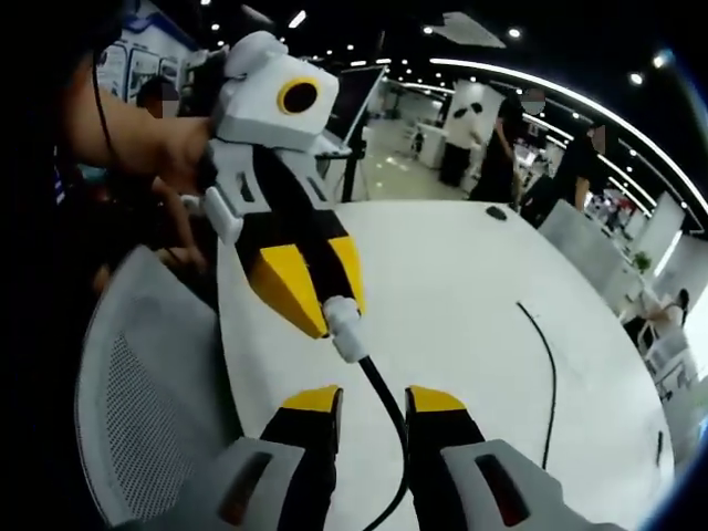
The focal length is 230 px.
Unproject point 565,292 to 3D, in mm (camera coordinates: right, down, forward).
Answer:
(654, 56, 550)

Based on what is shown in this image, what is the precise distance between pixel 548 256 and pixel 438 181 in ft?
10.06

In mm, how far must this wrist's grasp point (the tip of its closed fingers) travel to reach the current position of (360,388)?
170

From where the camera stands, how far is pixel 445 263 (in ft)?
1.66

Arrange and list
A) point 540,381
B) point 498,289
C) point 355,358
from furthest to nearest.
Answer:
point 498,289 > point 540,381 > point 355,358

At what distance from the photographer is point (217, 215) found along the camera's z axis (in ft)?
0.32

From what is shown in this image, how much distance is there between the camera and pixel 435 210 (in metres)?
0.71

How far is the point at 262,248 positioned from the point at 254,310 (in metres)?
0.26

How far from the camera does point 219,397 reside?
22.6 centimetres

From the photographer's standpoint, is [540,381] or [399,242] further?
[399,242]

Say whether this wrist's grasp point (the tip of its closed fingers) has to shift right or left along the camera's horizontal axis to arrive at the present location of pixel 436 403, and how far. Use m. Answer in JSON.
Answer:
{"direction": "right", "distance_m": 0.025}

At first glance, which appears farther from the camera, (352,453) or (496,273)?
(496,273)

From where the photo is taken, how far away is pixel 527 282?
53.3 centimetres

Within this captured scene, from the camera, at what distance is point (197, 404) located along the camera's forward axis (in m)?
0.19

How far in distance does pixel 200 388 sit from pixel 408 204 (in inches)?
27.30

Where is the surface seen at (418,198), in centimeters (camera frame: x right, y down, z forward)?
(67.4, -95.2, 274.5)

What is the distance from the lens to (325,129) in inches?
23.37

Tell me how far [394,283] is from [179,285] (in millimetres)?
354

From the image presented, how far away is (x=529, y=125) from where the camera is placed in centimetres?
229.9

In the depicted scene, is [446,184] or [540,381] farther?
[446,184]

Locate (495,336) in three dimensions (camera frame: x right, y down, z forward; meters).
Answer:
(0.242, 0.114, 0.376)

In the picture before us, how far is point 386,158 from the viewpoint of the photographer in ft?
12.25

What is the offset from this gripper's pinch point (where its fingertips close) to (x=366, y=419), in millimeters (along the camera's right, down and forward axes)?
(-1, 113, 120)

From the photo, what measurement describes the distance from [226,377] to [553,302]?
2.485 ft

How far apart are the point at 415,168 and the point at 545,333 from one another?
3.82 m

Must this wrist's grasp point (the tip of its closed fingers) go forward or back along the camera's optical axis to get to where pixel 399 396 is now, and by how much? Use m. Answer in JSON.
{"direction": "forward", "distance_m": 0.149}

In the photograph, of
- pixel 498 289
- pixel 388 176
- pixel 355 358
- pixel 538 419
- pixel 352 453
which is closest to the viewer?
pixel 355 358
